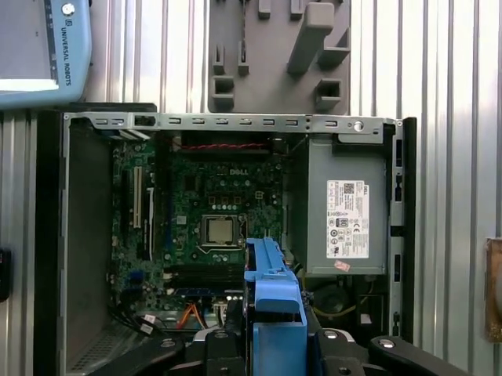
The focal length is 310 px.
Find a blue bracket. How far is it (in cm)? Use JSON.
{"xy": [279, 341], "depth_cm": 12.2}
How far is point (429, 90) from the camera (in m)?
0.470
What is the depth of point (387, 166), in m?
0.307
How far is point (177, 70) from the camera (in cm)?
46.0
